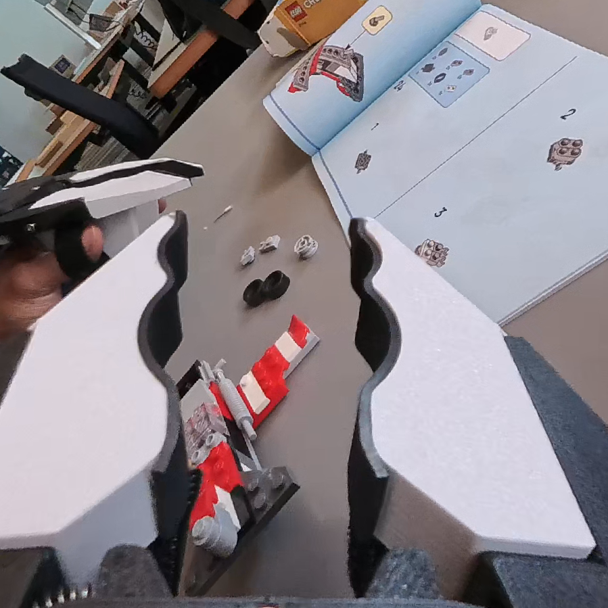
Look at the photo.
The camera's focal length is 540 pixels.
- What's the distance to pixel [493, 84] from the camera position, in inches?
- 10.0 in
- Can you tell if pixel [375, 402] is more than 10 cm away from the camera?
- No
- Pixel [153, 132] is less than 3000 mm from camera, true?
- Yes
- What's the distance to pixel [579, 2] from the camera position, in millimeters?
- 248 mm
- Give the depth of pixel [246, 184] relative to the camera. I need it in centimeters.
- 39.6 cm
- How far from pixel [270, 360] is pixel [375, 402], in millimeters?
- 159 mm
